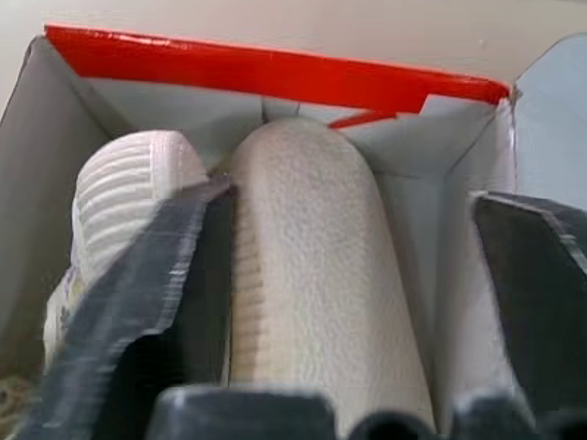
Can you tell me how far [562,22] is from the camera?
10.97 inches

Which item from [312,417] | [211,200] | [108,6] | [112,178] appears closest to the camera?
[312,417]

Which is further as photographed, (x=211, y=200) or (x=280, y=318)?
(x=280, y=318)

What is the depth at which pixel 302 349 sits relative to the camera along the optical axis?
0.554 feet

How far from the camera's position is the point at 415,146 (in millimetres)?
214

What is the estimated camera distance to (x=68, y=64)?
184 millimetres

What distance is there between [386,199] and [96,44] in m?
0.13

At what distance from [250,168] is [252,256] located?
0.03 metres

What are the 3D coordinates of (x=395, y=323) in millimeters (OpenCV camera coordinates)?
(33, 33, 187)

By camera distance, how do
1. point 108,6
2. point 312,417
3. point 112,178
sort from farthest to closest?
point 108,6 > point 112,178 > point 312,417

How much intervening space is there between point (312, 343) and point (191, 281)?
0.10 metres

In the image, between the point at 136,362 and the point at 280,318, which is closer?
the point at 136,362

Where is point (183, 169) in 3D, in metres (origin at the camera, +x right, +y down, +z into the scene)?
(-0.029, -0.013, 0.152)

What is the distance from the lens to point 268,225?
18.2 cm

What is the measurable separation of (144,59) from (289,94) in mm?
47

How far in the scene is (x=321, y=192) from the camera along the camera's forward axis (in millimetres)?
189

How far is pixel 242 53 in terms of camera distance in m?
0.17

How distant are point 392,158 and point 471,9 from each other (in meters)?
0.11

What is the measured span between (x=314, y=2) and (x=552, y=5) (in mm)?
122

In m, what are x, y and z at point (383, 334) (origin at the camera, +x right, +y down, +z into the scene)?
(0.028, 0.035, 0.182)

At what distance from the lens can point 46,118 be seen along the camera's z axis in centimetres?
18.6

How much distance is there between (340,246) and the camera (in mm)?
185

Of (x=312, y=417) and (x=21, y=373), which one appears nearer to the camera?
(x=312, y=417)
